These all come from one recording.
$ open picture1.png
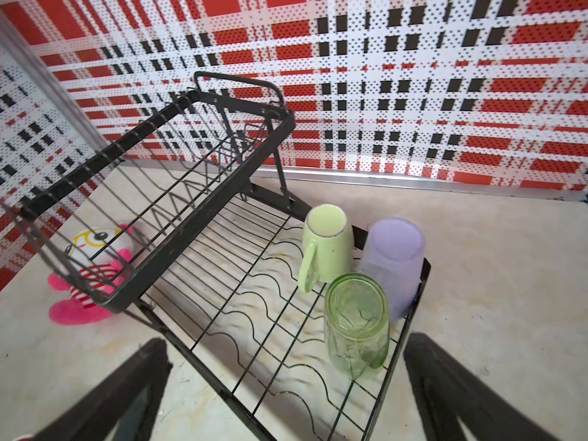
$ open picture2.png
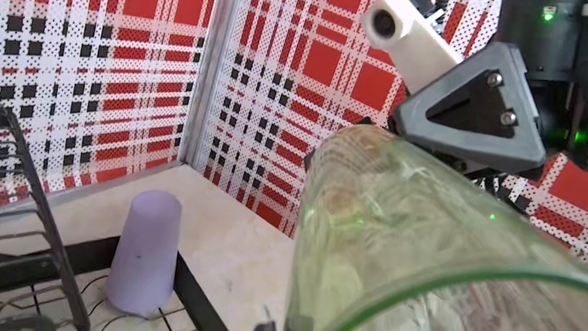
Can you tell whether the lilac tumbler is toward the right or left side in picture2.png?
Left.
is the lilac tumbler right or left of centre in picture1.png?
Right.
